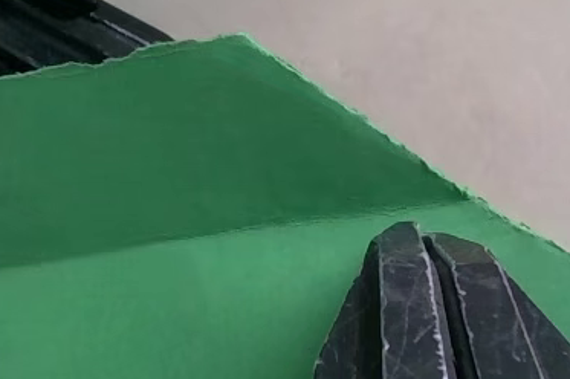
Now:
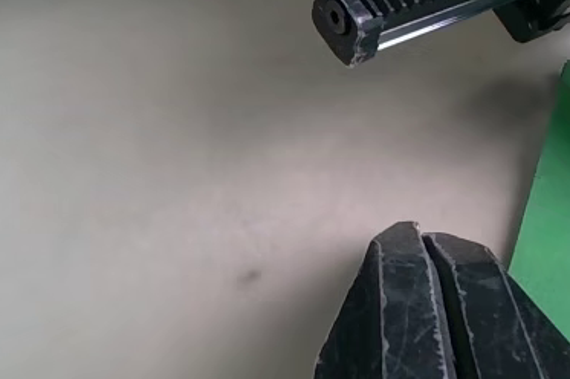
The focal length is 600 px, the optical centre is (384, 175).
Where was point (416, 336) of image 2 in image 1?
on the gripper
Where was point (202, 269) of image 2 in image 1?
out of view
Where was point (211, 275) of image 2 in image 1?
out of view
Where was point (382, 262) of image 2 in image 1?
on the gripper
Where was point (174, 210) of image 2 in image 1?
out of view
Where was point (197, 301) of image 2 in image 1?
out of view
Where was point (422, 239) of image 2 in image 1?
on the gripper
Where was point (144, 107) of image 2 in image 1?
out of view
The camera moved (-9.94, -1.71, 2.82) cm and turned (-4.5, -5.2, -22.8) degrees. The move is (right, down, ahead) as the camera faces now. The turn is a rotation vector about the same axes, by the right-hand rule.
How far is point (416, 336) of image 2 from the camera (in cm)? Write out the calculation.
In image 1: it moves with the camera, so can't triangulate
Depth ≈ 6.5 cm
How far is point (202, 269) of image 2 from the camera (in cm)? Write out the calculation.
In image 1: out of view, so can't triangulate
Depth ≈ 11.6 cm
